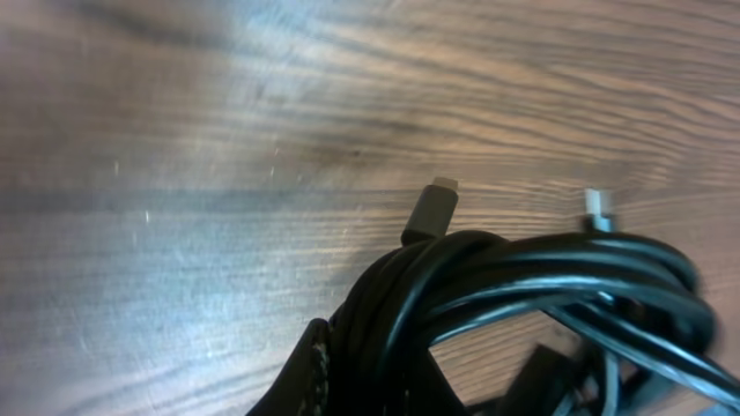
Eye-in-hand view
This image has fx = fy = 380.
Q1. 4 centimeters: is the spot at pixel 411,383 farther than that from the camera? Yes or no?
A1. yes

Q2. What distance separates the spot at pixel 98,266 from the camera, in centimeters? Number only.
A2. 15.4

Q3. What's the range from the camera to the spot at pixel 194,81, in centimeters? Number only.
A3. 14.4

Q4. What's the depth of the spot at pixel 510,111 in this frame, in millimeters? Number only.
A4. 209

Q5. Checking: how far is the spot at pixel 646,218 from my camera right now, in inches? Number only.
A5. 12.0

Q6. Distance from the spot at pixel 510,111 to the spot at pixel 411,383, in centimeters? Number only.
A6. 18.2

